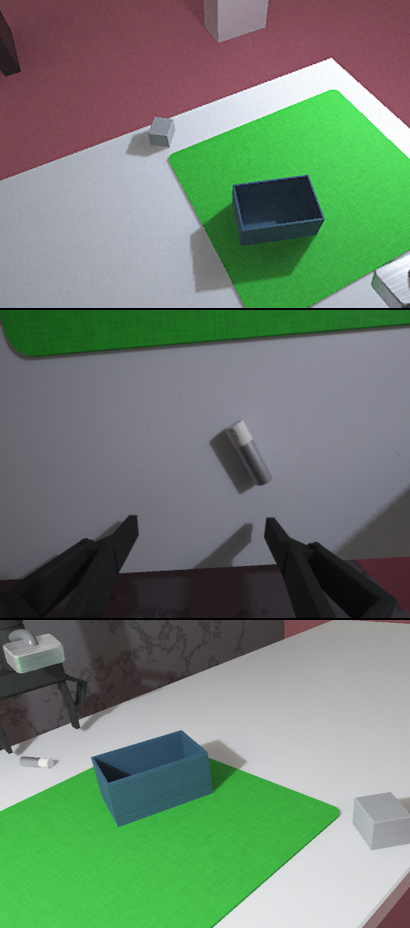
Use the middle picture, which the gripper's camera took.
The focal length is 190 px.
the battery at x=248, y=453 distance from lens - 13.6 centimetres.
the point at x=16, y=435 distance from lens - 14.6 centimetres.
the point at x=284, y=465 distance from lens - 15.3 centimetres.
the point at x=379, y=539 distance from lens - 17.3 centimetres.
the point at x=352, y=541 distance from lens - 17.3 centimetres.
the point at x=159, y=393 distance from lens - 13.8 centimetres.
